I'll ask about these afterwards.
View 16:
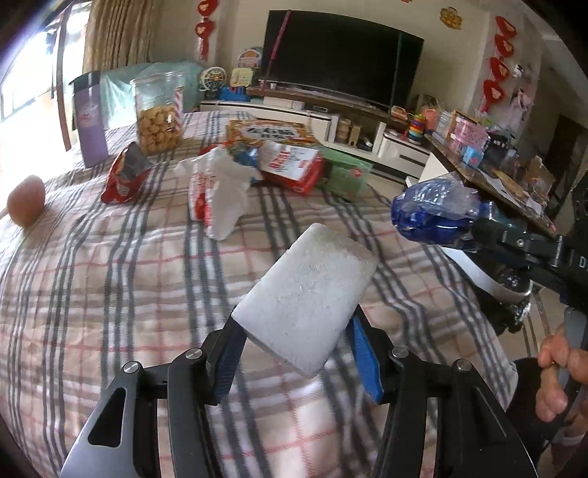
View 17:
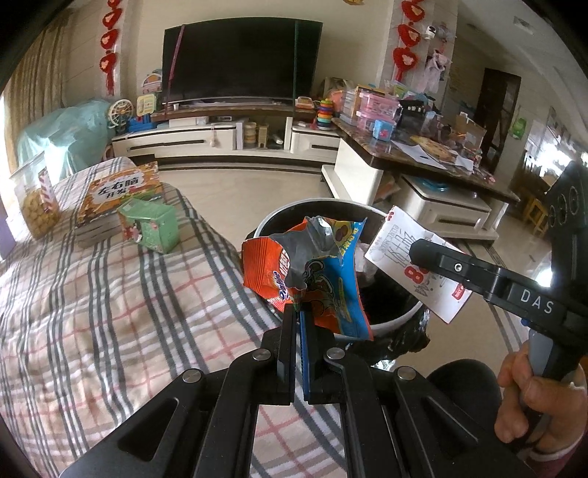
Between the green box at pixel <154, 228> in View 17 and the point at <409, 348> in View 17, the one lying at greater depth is the green box at pixel <154, 228> in View 17.
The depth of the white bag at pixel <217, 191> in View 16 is 17.5 centimetres.
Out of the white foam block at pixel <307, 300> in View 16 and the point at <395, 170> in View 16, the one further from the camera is the point at <395, 170> in View 16.
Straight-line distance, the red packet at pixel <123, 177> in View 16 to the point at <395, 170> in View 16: 169.6 centimetres.
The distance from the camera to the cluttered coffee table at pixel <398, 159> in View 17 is 76.4 centimetres.
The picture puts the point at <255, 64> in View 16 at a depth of 144.5 centimetres.
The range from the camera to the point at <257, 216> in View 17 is 117.8 centimetres.
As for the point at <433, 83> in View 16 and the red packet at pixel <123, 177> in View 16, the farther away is the point at <433, 83> in View 16.
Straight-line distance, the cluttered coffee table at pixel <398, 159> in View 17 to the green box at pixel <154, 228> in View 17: 84.5 centimetres.
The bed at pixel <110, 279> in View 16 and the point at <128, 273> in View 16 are 1.9 centimetres apart.
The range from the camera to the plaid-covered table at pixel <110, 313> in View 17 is 16.4 centimetres.
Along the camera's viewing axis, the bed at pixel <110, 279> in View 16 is 14.1 centimetres out.
